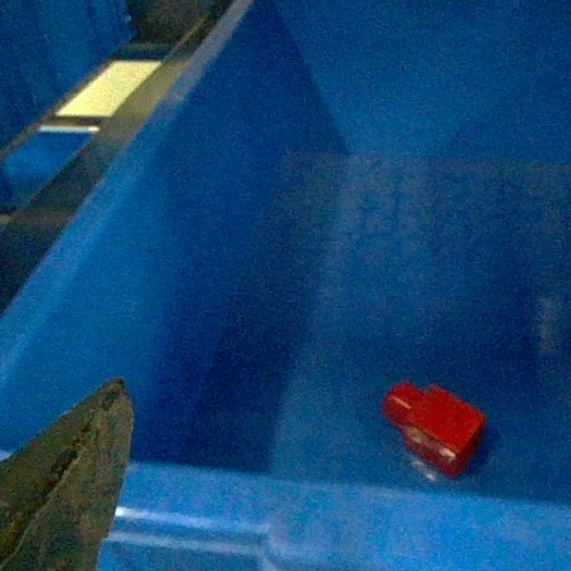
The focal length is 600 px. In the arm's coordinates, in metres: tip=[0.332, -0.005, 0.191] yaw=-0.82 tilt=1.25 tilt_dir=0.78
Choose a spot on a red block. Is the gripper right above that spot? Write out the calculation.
Red block: at (432, 426)
Going straight down, the gripper lands at: (382, 541)
Offset right in the picture ≈ 0.033 m
Offset up in the picture ≈ 0.112 m
Picture right, in the arm's axes = (cos(yaw), sin(yaw)) = (cos(-0.82), sin(-0.82)) = (0.682, -0.731)
Picture up, in the arm's axes = (-sin(yaw), cos(yaw)) = (0.731, 0.682)
Move = offset right × picture right + offset up × picture up = 0.033 × (0.682, -0.731) + 0.112 × (0.731, 0.682) = (0.104, 0.052) m
New position = tip + move = (0.332, -0.005) + (0.104, 0.052) = (0.436, 0.047) m
Distance to move = √(0.104² + 0.052²) = 0.116 m
Lined up (within 0.02 m)? 0.116 ≥ 0.02, so no
